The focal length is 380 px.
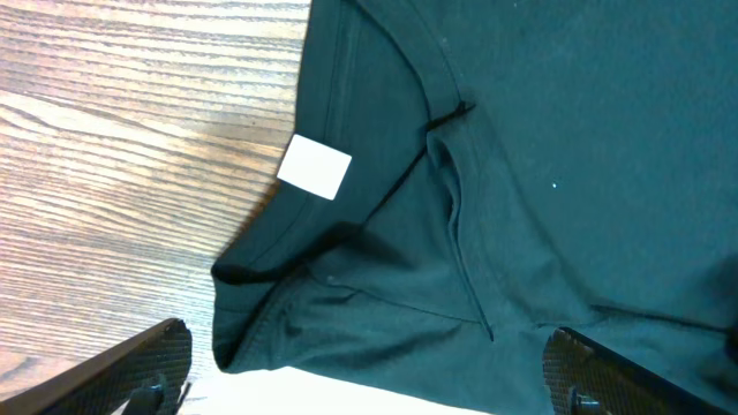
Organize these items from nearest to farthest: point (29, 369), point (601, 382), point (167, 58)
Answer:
1. point (601, 382)
2. point (167, 58)
3. point (29, 369)

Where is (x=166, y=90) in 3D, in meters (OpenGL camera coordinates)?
(-0.110, 0.063, -0.200)

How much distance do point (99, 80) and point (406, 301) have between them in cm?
21.5

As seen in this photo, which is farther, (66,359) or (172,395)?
(66,359)

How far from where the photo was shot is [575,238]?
0.247 metres

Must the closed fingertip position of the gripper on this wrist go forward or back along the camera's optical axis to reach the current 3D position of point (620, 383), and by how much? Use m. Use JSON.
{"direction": "back", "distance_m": 0.027}

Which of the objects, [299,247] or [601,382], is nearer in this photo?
[601,382]

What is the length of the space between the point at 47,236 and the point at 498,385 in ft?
1.014

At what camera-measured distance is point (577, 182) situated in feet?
0.775

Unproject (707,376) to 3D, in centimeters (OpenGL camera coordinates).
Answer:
(26.0, -13.0, -28.7)

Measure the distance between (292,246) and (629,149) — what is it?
0.219 metres

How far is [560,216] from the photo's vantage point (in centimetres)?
24.1

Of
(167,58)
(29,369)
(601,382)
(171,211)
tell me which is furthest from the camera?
(29,369)

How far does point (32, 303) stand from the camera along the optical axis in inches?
8.94

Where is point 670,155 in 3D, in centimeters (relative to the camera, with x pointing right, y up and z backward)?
(19.1, 3.4, -23.7)

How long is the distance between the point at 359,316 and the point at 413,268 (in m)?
0.048

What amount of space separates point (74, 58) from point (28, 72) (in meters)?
0.024

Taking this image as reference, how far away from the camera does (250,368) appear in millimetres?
230

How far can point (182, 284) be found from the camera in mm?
233

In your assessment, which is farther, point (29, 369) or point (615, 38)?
point (29, 369)

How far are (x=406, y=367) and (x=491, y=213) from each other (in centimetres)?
12.0

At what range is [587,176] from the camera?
0.774 feet

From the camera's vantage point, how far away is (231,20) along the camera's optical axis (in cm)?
19.3

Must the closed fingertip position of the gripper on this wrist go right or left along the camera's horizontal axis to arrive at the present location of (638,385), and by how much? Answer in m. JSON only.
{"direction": "right", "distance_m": 0.048}

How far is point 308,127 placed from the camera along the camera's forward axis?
0.698 feet

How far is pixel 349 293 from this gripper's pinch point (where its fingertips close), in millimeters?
142

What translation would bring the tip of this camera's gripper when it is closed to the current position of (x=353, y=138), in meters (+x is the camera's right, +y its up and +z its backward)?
(-0.009, 0.074, -0.122)
